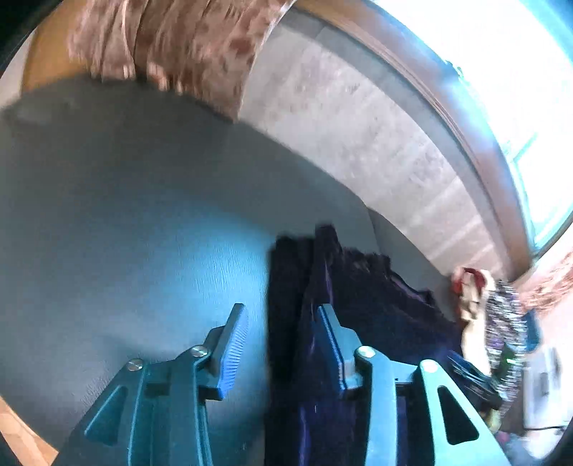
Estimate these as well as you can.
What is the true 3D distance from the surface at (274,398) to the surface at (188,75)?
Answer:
Around 50.6 cm, point to point.
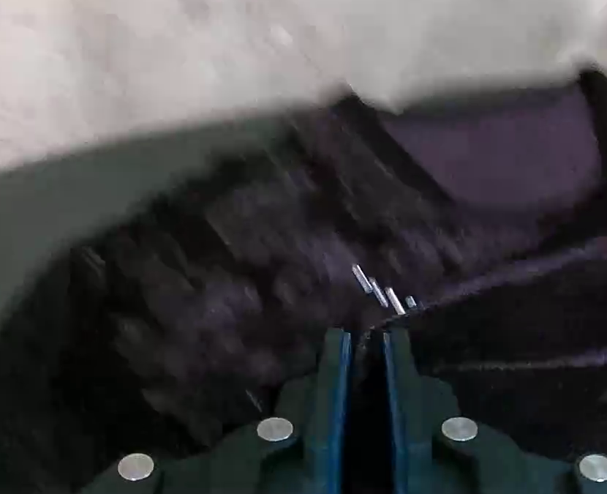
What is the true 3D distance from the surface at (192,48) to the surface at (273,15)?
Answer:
Around 5.1 cm, point to point.
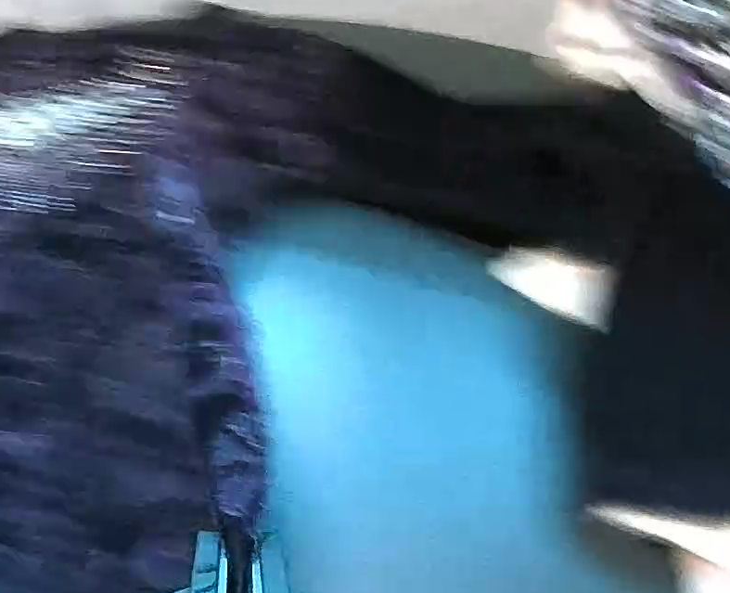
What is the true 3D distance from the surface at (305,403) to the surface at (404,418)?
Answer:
Around 3.6 cm, point to point.
